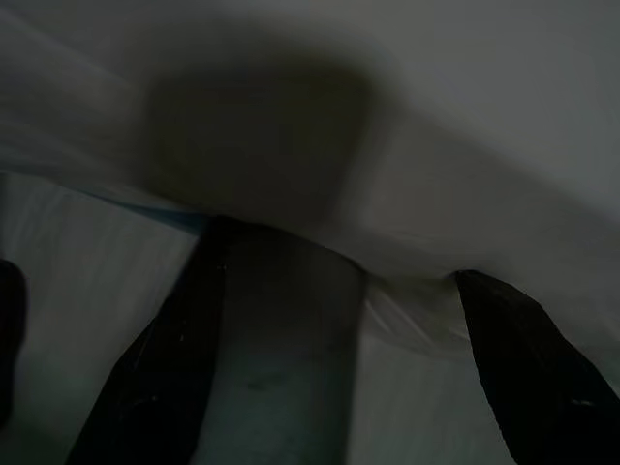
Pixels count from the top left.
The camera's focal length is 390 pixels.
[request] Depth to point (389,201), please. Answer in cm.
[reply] 7.6 cm
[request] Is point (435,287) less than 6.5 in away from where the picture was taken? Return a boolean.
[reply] true
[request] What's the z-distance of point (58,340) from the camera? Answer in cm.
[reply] 44.1 cm
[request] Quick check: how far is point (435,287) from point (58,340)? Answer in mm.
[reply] 472 mm
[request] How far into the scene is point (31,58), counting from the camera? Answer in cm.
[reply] 6.5 cm
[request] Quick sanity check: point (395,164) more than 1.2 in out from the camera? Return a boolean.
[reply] true
